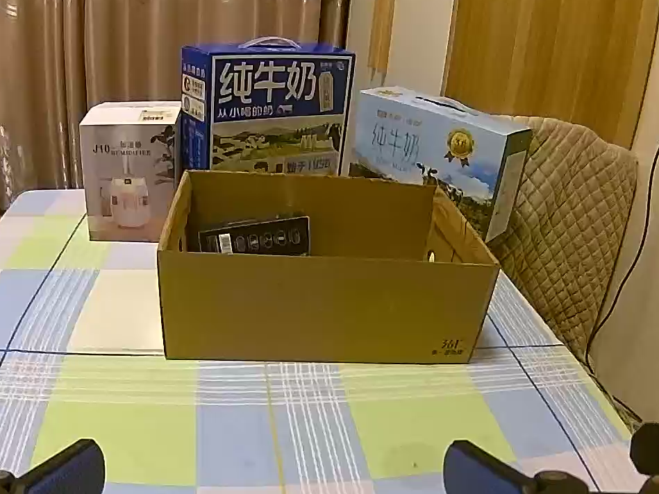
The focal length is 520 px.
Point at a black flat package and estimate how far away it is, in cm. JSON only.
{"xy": [255, 237], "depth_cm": 59.8}
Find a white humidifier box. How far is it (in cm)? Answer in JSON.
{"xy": [126, 175], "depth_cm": 66.9}
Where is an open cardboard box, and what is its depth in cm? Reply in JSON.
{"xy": [324, 307], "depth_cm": 49.8}
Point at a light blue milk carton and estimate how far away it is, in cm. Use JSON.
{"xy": [442, 154], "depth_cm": 74.4}
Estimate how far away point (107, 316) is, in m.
0.585
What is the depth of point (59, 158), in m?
1.638
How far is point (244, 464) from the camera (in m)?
0.428
